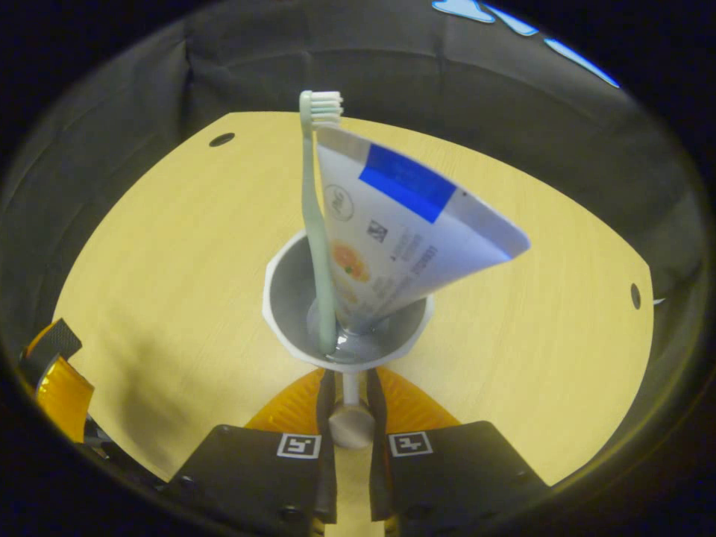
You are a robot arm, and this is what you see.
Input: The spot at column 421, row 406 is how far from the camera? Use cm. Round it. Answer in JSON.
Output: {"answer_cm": 9}
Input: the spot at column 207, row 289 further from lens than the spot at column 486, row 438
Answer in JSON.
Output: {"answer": true}
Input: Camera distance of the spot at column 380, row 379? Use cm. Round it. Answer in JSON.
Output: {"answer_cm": 12}
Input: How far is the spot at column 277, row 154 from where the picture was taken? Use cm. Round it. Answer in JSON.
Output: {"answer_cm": 33}
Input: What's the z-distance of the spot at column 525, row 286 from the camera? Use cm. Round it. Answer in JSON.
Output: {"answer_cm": 22}
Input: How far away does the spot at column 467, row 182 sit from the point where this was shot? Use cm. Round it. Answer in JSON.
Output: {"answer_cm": 29}
